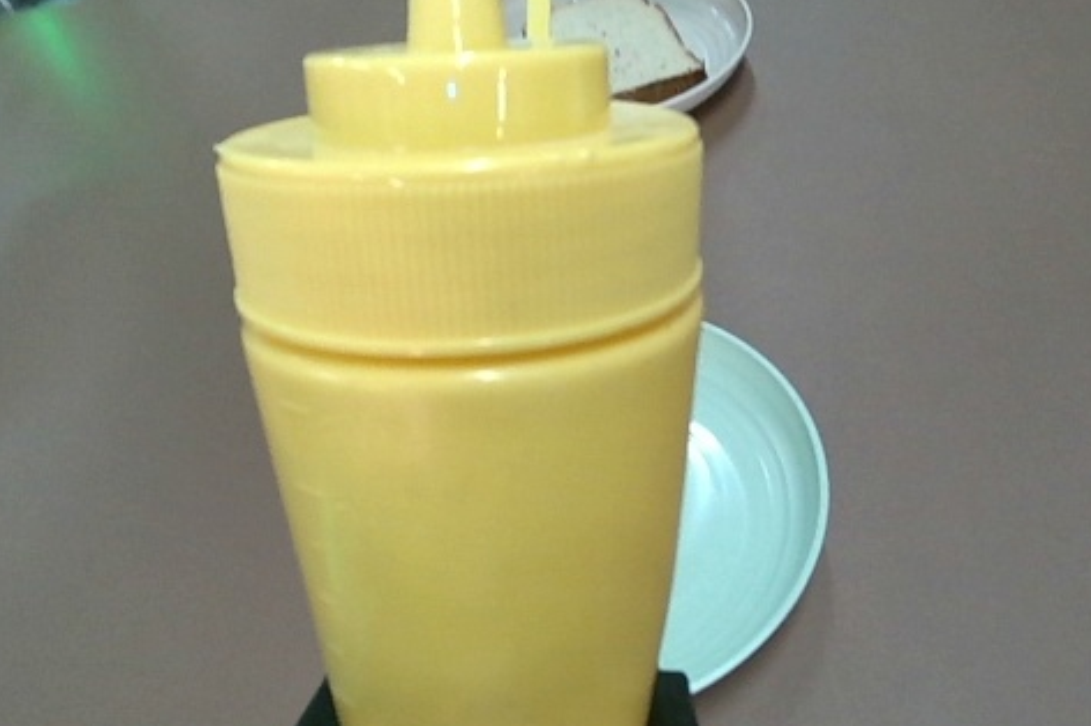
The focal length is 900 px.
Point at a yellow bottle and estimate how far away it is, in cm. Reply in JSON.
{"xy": [465, 241], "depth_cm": 8.6}
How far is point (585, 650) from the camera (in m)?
0.118
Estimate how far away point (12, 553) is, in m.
0.416
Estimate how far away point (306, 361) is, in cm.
9.5
